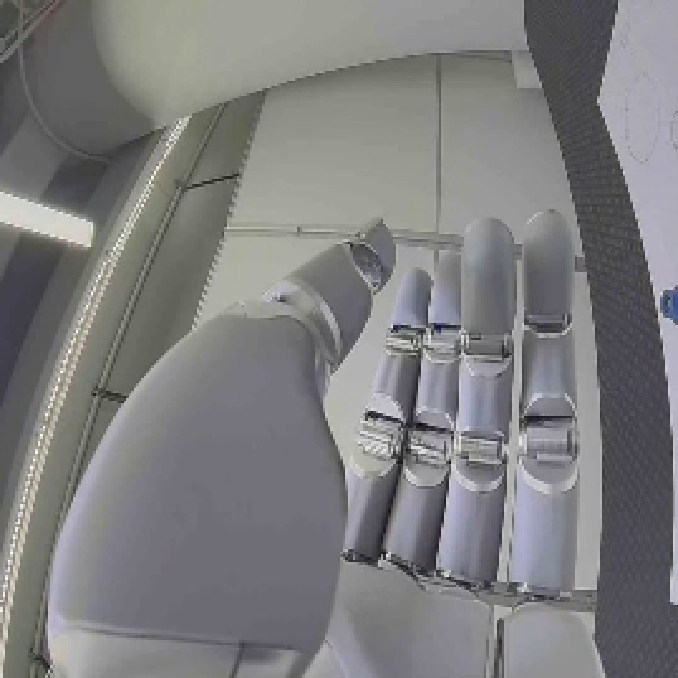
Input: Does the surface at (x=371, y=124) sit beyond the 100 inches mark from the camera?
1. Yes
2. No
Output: 2. No
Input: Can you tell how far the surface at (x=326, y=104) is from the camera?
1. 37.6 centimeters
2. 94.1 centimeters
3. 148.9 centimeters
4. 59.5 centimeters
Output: 3. 148.9 centimeters
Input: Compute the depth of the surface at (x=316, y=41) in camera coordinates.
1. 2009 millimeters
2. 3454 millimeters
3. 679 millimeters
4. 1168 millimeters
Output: 4. 1168 millimeters
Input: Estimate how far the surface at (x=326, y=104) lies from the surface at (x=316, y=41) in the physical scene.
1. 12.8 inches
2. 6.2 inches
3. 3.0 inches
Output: 1. 12.8 inches
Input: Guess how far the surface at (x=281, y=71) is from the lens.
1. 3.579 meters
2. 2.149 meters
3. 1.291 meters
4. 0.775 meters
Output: 3. 1.291 meters
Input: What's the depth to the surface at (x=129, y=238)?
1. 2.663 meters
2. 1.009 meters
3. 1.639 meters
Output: 3. 1.639 meters
